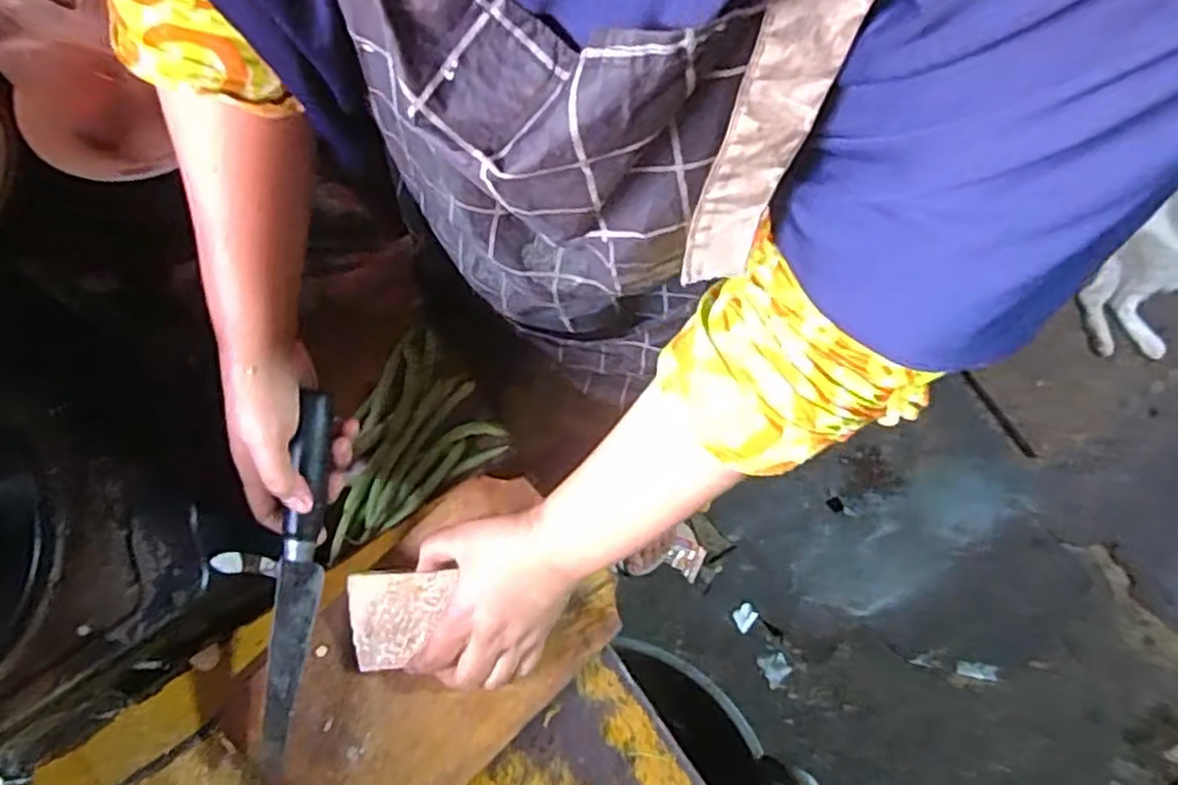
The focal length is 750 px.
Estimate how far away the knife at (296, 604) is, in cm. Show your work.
Edges: (320, 391), (276, 767)
Physical size across the line of sight: about 24.6 cm
Apparent size = sqrt((320 - 276)^2 + (767 - 391)^2) = 379 px
Depth = focal length * physical size / apparent size = 750 * 24.6 / 379 = 48.7 cm
